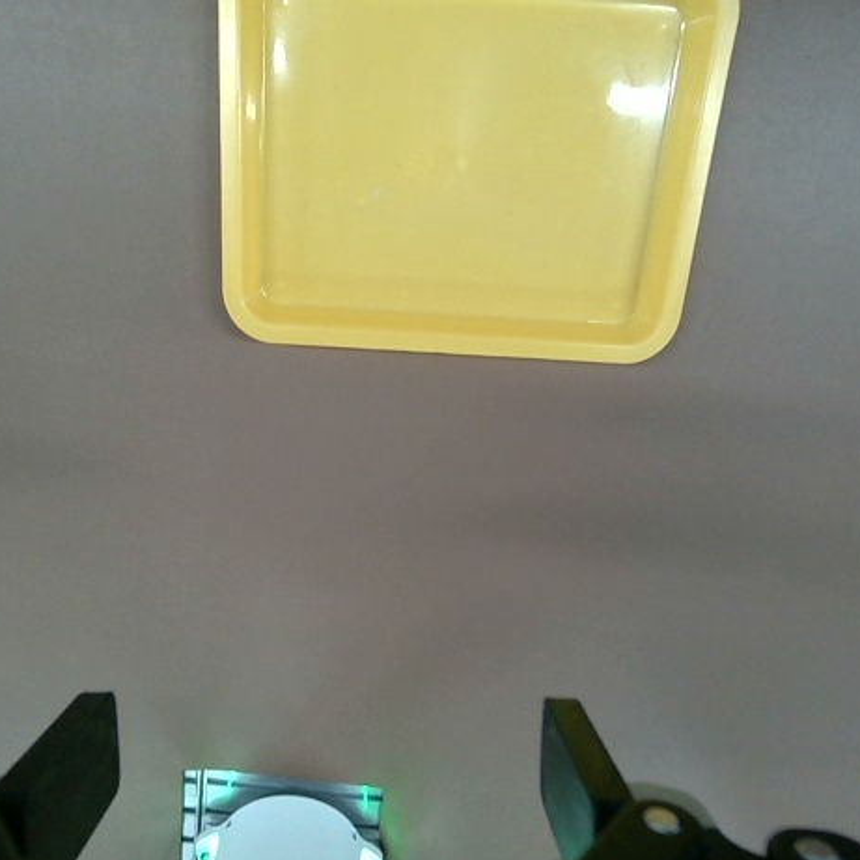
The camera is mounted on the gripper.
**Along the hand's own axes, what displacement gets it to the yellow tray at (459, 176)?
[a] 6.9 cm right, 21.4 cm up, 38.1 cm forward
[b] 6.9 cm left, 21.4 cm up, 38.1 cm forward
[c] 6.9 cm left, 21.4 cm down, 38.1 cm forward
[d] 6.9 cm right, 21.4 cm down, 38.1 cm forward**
a

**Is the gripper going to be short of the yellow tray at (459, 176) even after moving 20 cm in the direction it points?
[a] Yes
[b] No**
a

